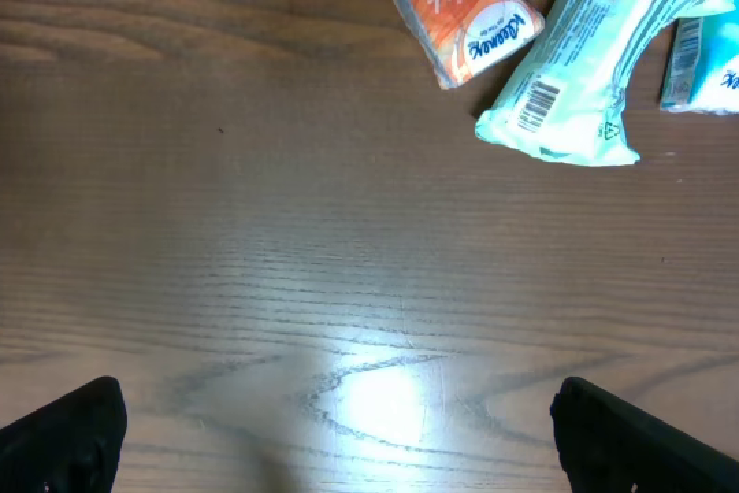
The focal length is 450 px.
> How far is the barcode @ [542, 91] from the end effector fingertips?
19.3 centimetres
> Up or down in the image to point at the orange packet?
up
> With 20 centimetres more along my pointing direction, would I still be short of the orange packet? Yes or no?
no
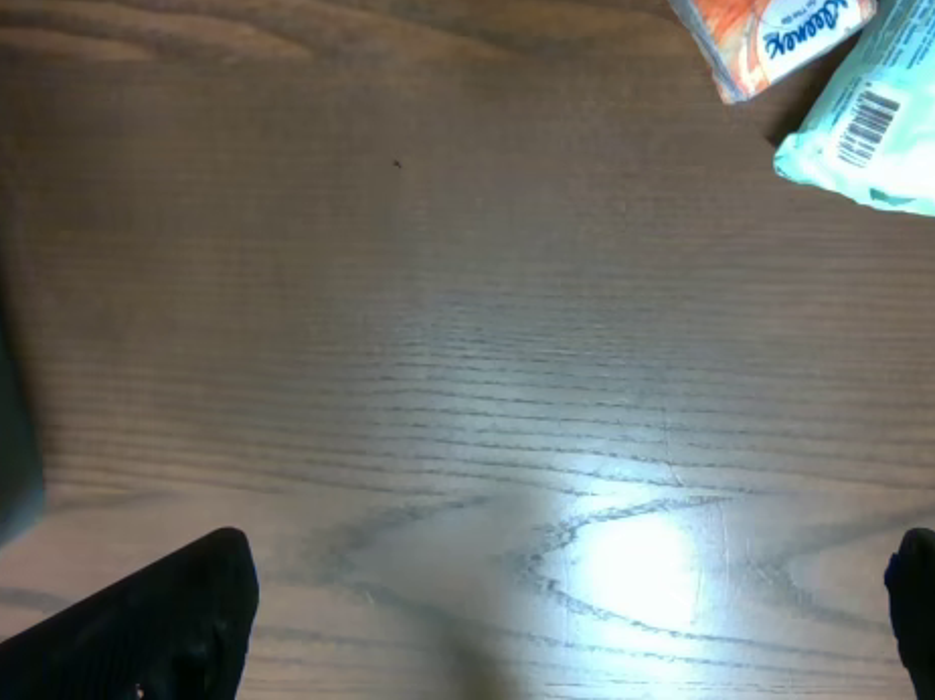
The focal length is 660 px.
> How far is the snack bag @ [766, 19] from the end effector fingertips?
18.7 centimetres
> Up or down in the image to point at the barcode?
up
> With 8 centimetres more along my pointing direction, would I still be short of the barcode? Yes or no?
yes
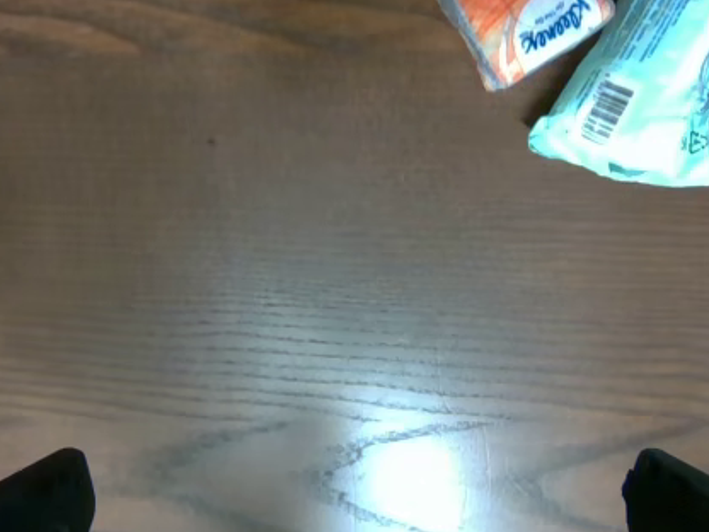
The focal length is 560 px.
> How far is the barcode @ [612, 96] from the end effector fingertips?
19.2 centimetres
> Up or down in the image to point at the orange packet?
up
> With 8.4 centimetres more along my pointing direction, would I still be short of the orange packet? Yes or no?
yes
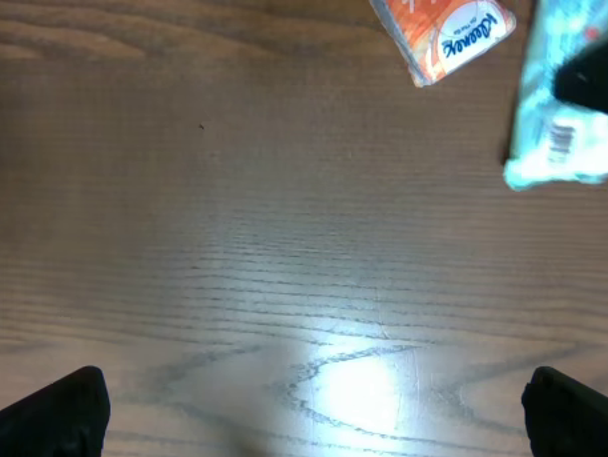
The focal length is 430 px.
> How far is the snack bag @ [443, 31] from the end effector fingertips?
18.7 centimetres
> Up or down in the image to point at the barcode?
up
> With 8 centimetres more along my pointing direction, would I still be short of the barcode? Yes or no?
yes
